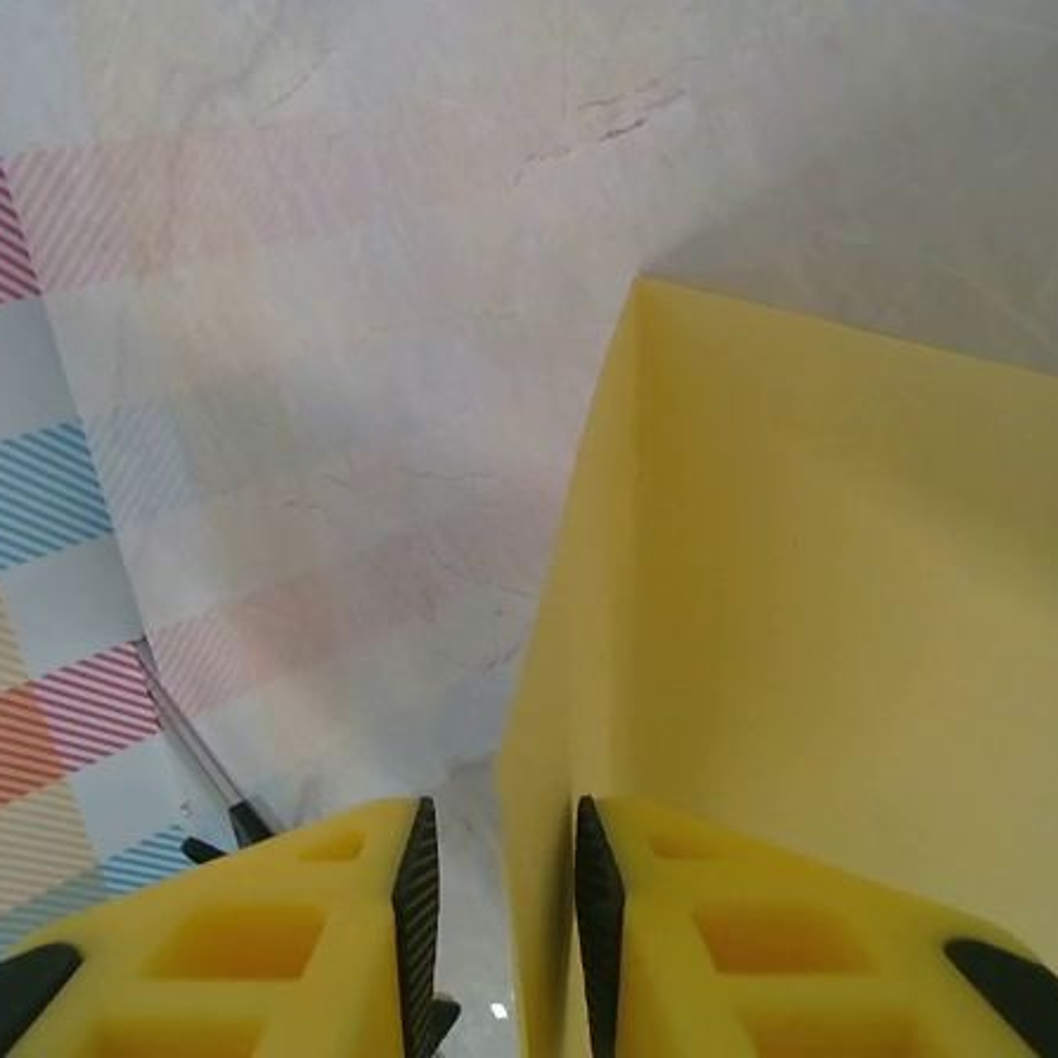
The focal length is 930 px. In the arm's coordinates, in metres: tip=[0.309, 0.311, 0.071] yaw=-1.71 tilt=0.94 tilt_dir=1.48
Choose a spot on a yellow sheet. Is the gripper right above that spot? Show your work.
Yellow sheet: at (898, 609)
Spot straight below the gripper: (856, 630)
Offset right in the picture ≈ 0.004 m
Offset up in the picture ≈ 0.006 m
Picture right, in the arm's axes = (cos(yaw), sin(yaw)) = (cos(-1.71), sin(-1.71)) = (-0.139, -0.990)
Picture up, in the arm's axes = (-sin(yaw), cos(yaw)) = (0.990, -0.139)
Move = offset right × picture right + offset up × picture up = 0.004 × (-0.139, -0.990) + 0.006 × (0.990, -0.139) = (0.005, -0.005) m
Target = tip + move = (0.309, 0.311) + (0.005, -0.005) = (0.314, 0.306) m
Length of the move = √(0.005² + (-0.005)²) = 0.007 m
Lined up (within 0.02 m)? 0.007 < 0.02, so yes
